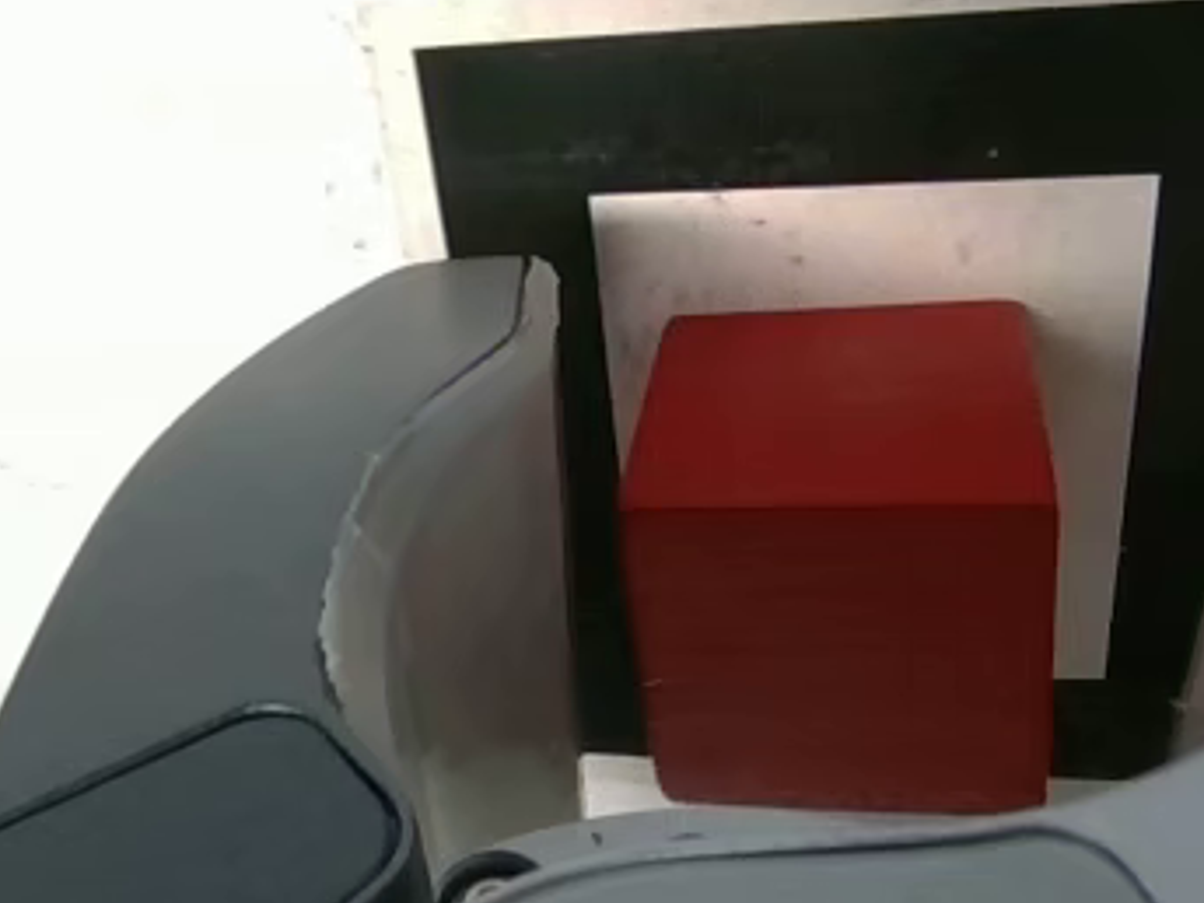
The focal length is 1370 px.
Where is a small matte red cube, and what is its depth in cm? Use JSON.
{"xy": [841, 470], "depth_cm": 13.0}
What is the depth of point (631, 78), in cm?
14.9
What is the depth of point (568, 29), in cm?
14.8
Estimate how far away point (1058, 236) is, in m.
0.149
